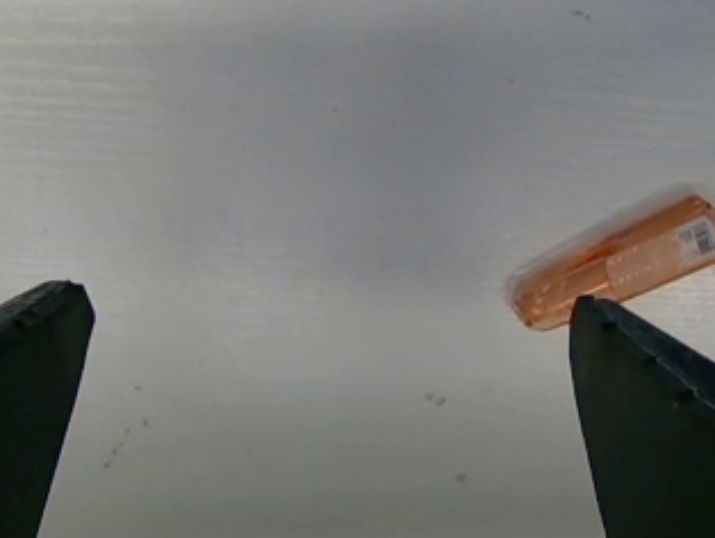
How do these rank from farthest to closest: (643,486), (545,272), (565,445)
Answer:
(565,445) → (545,272) → (643,486)

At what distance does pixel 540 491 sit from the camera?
39.1cm

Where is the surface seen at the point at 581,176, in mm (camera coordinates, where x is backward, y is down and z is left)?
(-338, -35, -85)

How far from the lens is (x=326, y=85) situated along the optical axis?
0.314 m

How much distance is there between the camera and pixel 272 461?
370mm

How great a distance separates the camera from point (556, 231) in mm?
345

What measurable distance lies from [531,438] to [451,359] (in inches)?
2.10

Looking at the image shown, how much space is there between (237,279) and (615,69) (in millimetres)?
160

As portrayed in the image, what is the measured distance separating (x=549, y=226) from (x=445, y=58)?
78 mm

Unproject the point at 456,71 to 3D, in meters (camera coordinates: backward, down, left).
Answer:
(-0.317, -0.071, -0.035)

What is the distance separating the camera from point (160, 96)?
30.8cm

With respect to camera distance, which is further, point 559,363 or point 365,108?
point 559,363

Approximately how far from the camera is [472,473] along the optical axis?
384 mm

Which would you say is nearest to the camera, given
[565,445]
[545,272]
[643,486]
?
[643,486]

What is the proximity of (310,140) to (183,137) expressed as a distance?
0.148 feet

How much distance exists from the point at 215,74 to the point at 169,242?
6.5 cm

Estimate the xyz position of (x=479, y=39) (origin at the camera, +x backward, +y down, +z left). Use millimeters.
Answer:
(-314, -82, -43)

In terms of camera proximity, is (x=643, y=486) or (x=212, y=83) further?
(x=212, y=83)

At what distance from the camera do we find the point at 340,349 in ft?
1.161

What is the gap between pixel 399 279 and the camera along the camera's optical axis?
345mm

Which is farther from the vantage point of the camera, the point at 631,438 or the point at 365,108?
the point at 365,108

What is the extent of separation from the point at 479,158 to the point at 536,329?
7.2 cm

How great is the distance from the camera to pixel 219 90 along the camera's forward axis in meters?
0.310
